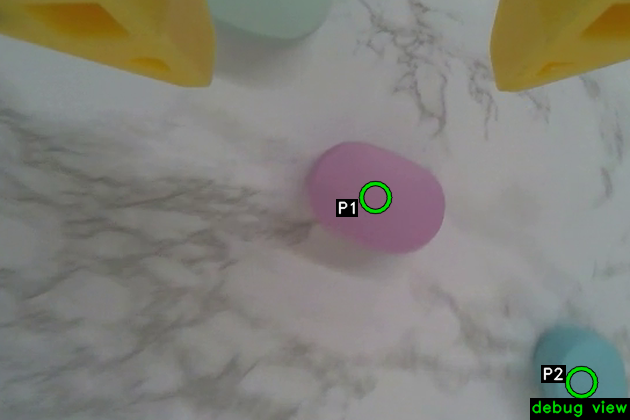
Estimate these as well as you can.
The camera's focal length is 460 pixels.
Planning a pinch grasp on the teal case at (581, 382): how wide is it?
About 6cm across.
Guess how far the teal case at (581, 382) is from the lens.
Depth: 24cm.
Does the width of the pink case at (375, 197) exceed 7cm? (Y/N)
N.
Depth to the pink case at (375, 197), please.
Looks like 19cm.
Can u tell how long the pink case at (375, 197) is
6cm.
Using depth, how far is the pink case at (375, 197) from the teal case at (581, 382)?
Estimated: 15cm.
